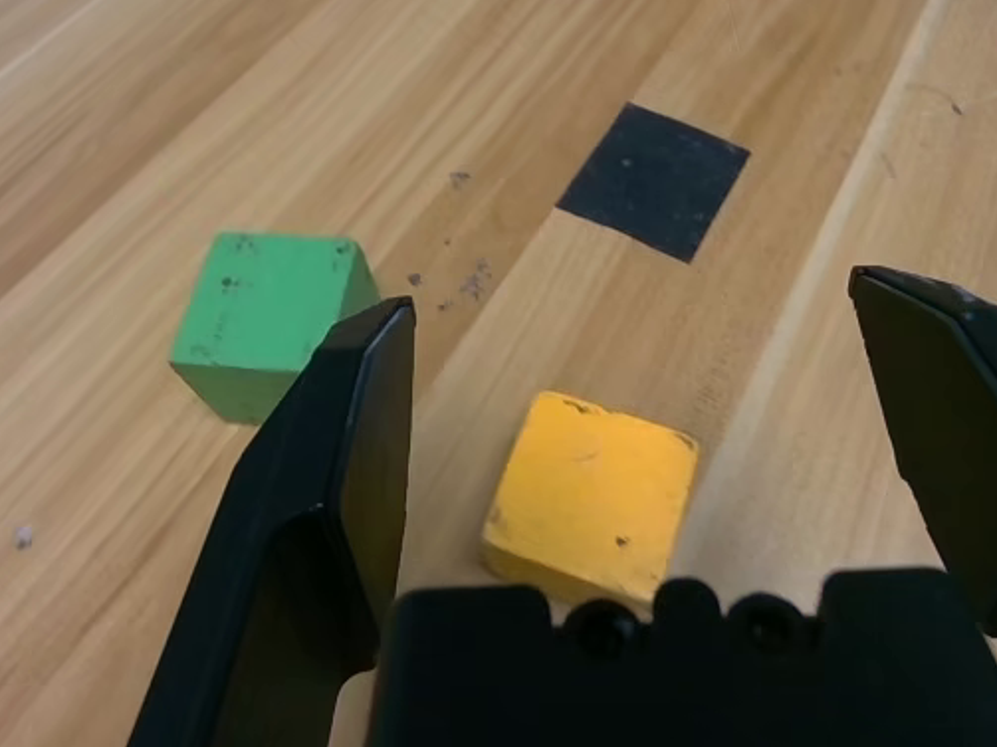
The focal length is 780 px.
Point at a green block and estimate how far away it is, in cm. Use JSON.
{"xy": [272, 318], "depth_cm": 19.6}
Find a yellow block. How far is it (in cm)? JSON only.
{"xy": [589, 492], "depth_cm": 16.9}
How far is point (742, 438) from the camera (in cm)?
21.4
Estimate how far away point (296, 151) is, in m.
0.279
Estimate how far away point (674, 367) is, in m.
0.227
